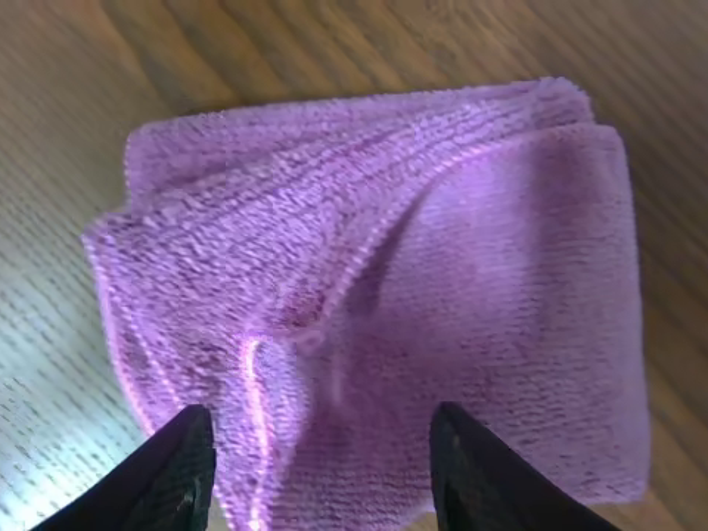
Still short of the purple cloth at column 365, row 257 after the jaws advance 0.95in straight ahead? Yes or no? Yes.
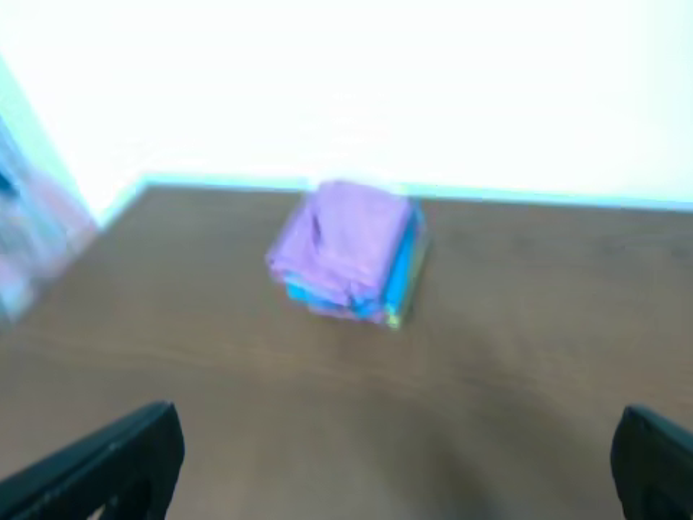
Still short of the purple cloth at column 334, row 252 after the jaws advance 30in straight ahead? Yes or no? No.
